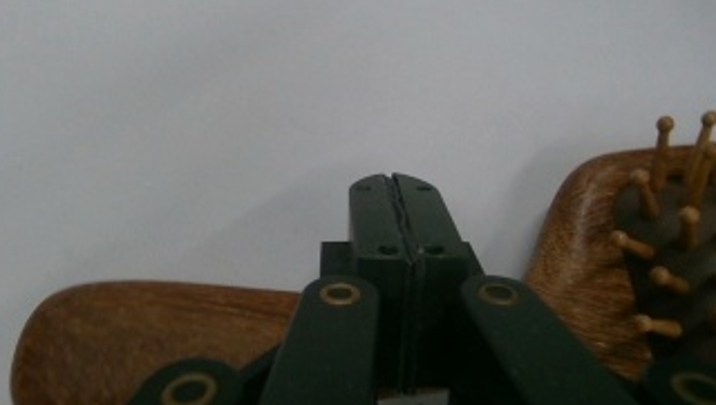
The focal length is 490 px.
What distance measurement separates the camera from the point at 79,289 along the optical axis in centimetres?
10.9

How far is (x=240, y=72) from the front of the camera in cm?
13.7

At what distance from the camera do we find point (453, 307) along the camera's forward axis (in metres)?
0.074

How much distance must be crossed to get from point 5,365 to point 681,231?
5.65 inches

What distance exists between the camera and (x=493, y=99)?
0.135 metres

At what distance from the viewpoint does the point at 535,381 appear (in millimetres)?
55

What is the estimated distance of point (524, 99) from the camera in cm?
13.6

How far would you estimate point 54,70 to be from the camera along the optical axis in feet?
0.448

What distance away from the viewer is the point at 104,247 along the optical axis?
0.385 feet

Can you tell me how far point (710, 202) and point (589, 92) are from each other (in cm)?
5.2

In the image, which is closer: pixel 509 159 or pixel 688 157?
pixel 688 157

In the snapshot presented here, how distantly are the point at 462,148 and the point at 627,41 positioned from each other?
6.3 cm

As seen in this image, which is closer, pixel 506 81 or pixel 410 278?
pixel 410 278

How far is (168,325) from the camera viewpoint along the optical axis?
100 mm

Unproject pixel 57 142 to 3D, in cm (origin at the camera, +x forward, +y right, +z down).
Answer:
(12.8, -8.2, -1.7)

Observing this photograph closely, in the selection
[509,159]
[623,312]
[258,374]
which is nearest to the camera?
[258,374]

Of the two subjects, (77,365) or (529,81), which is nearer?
(77,365)

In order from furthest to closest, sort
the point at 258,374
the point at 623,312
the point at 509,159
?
the point at 509,159, the point at 623,312, the point at 258,374

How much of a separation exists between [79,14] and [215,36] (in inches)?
1.78

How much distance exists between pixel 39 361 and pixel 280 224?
0.197 ft

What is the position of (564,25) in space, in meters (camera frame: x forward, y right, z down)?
(0.145, 0.062, -0.053)

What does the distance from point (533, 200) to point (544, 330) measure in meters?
0.067

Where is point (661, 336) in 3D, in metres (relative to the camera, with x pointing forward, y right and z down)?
(0.087, 0.052, 0.023)
